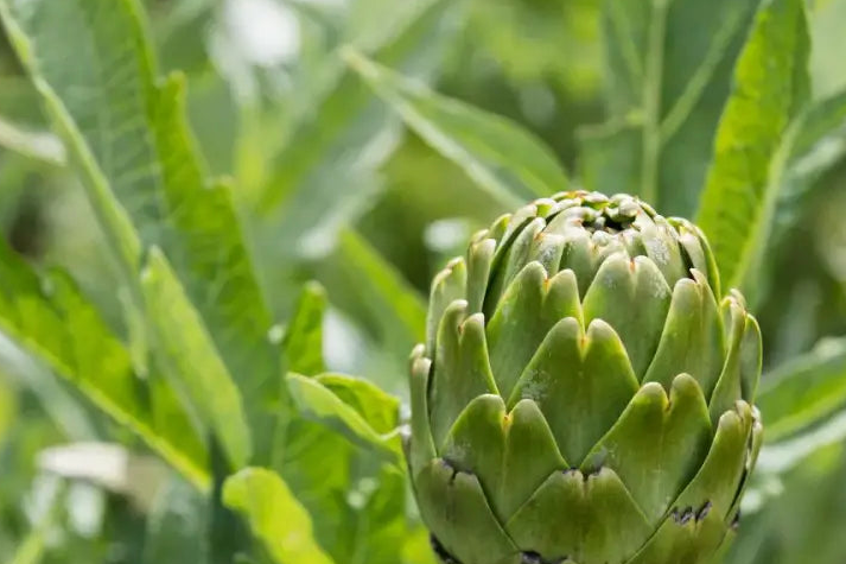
Estimate the distance between the camera and the green artichoke at (583, 423). Give it in cm.
About 53 centimeters.
